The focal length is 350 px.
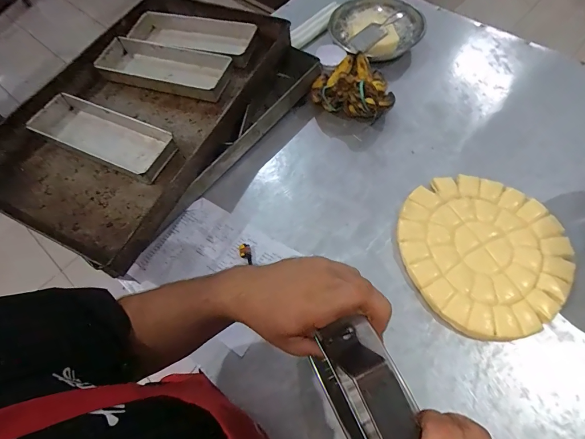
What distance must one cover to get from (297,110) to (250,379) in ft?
1.918

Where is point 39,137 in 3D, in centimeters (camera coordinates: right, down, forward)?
(-52.4, -17.1, 71.6)

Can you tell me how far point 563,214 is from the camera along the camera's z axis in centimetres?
71.1

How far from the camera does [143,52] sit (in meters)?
0.844

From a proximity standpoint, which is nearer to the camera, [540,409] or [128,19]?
[540,409]

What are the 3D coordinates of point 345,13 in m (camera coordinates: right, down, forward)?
(0.141, -0.542, 0.912)

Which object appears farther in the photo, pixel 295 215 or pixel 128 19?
pixel 128 19

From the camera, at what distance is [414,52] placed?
0.857 m

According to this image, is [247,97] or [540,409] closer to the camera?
[540,409]

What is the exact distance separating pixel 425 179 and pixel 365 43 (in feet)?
1.217

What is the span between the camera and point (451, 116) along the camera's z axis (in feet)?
2.602

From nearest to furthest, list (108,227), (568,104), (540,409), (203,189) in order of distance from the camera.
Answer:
(540,409)
(108,227)
(203,189)
(568,104)

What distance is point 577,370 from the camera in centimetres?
53.8

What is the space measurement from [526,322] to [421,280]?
0.553 feet

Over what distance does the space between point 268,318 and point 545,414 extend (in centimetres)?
50.0

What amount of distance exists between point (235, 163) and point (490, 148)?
1.807 ft

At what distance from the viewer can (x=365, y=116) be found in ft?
2.477

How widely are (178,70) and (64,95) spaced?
252mm

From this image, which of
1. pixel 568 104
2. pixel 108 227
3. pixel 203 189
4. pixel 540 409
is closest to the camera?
pixel 540 409

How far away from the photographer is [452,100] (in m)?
0.815

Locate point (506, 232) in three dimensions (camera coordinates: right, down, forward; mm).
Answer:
(391, 24, 632)

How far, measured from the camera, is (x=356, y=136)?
0.769 m

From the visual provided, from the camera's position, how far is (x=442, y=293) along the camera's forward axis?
1.940ft
